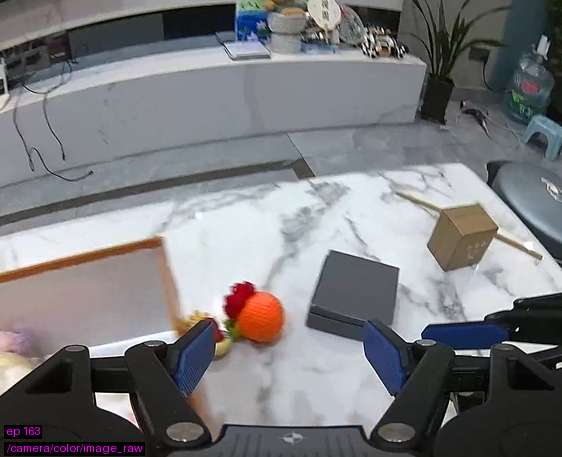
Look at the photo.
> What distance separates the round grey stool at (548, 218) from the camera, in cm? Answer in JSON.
{"answer_cm": 46.9}
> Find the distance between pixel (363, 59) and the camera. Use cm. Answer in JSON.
{"answer_cm": 128.2}
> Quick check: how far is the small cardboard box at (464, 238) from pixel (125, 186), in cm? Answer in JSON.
{"answer_cm": 106.2}
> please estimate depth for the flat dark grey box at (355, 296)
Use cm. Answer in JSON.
{"answer_cm": 30.7}
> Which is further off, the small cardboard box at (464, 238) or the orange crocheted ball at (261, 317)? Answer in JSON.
{"answer": "small cardboard box"}
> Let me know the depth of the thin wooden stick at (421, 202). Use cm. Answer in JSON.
{"answer_cm": 45.8}
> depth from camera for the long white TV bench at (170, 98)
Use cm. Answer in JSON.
{"answer_cm": 115.7}
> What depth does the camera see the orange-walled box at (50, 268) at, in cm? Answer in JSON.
{"answer_cm": 21.5}
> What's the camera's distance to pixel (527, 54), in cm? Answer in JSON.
{"answer_cm": 160.2}
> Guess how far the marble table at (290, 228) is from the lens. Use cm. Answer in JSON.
{"answer_cm": 41.5}
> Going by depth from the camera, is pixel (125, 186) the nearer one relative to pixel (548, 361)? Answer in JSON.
{"answer": false}
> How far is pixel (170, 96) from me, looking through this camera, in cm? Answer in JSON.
{"answer_cm": 115.1}
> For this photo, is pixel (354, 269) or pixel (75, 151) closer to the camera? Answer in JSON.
{"answer": "pixel (354, 269)"}
